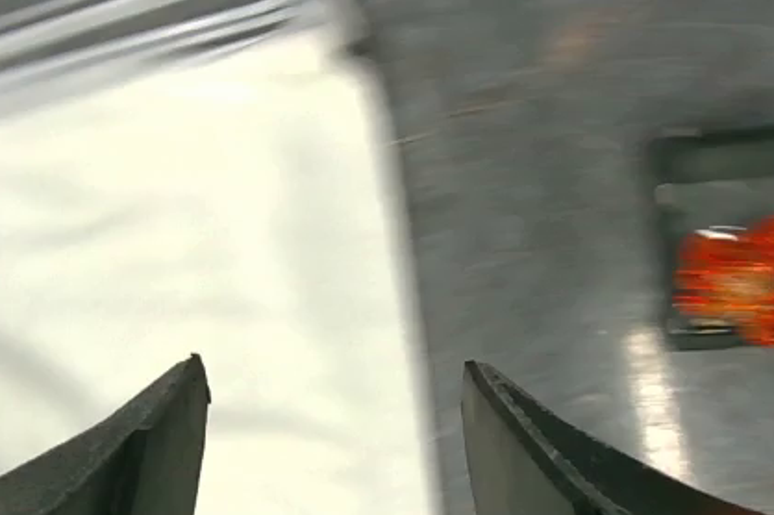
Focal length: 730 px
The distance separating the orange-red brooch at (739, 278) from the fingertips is 18 cm.
